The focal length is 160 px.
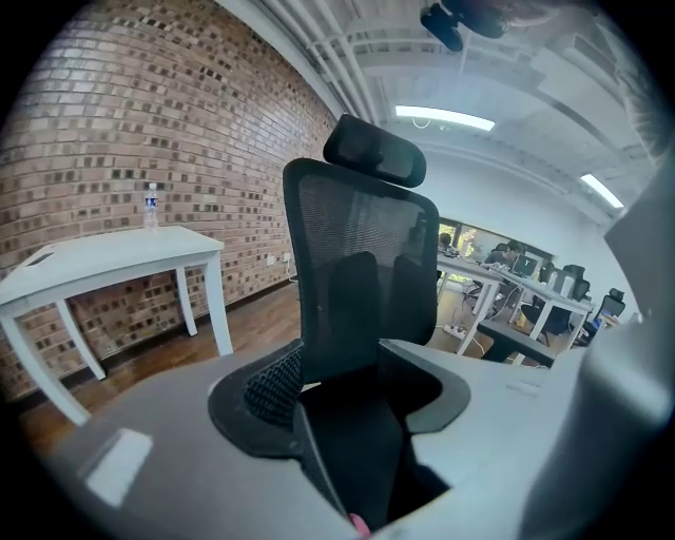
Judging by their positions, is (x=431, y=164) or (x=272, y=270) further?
(x=431, y=164)

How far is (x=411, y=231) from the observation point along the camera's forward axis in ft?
1.495

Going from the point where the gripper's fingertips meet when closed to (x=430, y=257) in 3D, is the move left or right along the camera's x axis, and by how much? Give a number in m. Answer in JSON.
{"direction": "right", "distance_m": 0.283}

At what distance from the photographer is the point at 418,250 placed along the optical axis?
1.492 feet

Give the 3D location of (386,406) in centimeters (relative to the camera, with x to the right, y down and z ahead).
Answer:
(11.9, 36.3, 32.0)

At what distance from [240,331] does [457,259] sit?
1.902m

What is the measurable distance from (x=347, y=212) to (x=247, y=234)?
3.848 feet

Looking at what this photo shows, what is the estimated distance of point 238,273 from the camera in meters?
1.232

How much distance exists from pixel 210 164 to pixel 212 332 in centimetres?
116.9

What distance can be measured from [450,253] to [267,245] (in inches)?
77.52

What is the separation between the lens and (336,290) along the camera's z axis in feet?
1.134

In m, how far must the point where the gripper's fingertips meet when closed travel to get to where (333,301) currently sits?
0.233

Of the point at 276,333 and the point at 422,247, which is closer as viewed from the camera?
the point at 422,247

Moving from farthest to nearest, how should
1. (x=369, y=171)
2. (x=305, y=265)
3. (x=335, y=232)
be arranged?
(x=369, y=171), (x=335, y=232), (x=305, y=265)

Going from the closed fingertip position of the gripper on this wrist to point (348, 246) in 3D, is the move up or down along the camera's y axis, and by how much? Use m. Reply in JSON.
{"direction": "up", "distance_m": 0.098}

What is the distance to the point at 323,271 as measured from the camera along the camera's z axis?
0.334 m

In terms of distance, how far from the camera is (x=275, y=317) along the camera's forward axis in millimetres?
1285

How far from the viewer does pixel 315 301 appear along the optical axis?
32.2 cm

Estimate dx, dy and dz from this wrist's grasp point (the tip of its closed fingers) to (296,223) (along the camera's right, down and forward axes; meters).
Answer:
(-0.097, -0.141, 0.207)

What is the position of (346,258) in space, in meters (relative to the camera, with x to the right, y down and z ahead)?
(0.014, -0.014, 0.361)

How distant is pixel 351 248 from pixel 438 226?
35.7 cm

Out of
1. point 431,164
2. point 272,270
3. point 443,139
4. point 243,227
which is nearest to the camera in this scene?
point 243,227

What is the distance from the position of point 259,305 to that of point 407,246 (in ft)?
4.721

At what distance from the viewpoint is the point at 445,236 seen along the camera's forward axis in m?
1.726

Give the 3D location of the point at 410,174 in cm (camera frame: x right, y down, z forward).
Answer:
(23.5, -30.2, 46.3)

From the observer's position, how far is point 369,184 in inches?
16.73

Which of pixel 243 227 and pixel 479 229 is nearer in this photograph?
pixel 243 227
